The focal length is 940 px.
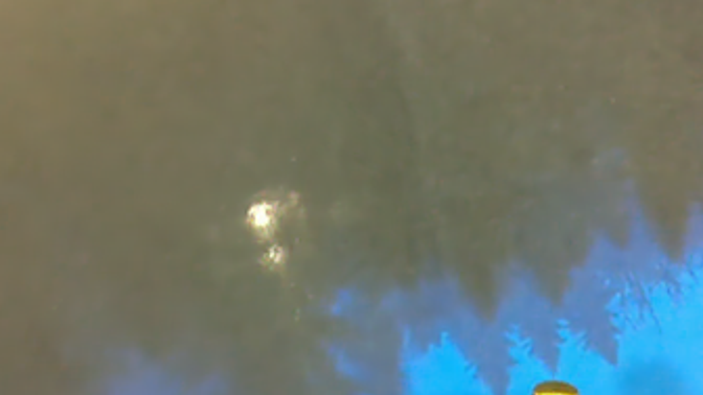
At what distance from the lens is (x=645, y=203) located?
0.389 meters

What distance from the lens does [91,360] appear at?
371 millimetres

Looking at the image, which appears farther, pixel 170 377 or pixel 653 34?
pixel 653 34

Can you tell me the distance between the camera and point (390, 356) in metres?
0.376

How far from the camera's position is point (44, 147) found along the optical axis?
1.247ft

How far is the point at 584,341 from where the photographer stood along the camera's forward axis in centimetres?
38.0

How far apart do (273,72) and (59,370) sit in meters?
0.144

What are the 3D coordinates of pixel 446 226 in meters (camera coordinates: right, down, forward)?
(0.039, 0.012, 0.383)

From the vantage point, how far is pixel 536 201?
386 millimetres

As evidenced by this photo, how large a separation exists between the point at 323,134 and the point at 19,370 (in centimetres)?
15.0

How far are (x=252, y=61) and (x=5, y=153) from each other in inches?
4.03

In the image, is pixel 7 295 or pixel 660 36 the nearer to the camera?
pixel 7 295

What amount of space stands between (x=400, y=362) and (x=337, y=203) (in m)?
0.069

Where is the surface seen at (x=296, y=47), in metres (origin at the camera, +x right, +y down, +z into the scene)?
(-0.022, -0.061, 0.390)

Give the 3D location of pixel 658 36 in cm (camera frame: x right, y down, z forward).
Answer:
(12.9, -6.7, 39.8)

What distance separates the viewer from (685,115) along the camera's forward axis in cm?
39.4

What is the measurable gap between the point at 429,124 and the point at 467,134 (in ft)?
0.053

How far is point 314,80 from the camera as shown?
0.388 meters

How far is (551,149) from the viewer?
38.9 cm
